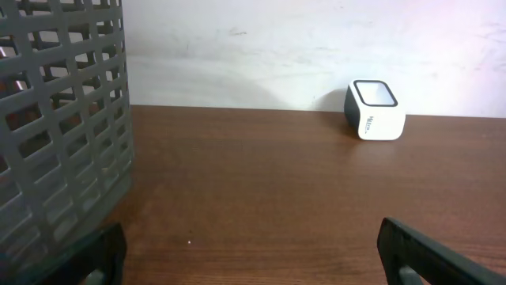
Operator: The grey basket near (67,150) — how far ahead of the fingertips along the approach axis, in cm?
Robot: 12.9 cm
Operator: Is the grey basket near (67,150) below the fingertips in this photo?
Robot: no
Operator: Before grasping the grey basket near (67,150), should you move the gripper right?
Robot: no
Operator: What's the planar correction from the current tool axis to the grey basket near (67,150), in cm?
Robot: left by 16.5 cm, then down by 3.3 cm
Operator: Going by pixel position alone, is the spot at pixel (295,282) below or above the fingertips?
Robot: below
